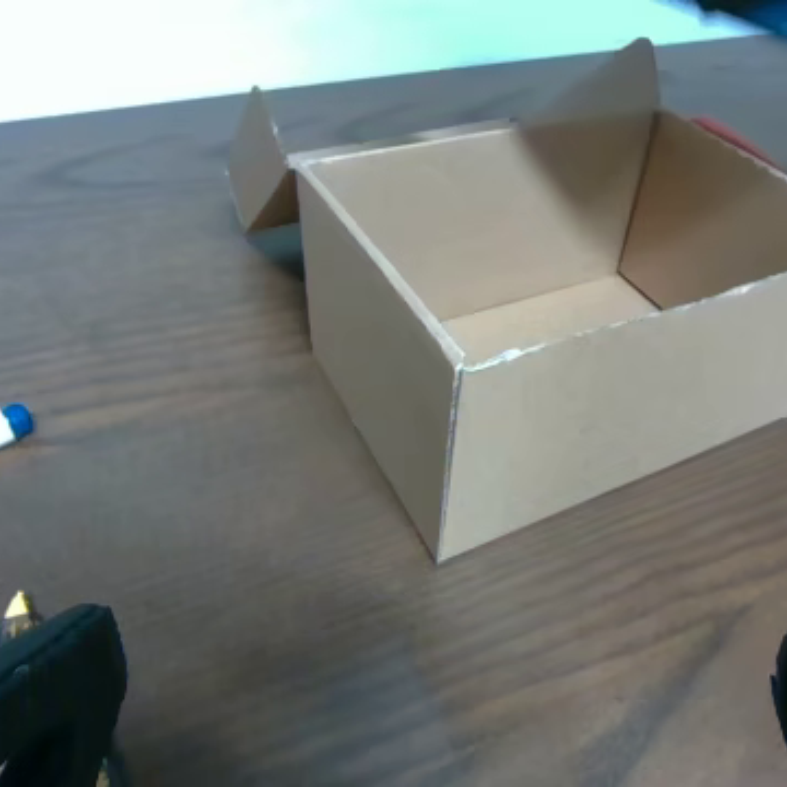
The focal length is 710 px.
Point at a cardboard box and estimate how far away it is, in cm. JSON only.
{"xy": [582, 276], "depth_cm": 40.7}
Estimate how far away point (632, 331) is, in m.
0.236
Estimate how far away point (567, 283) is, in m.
0.403
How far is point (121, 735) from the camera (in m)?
0.216
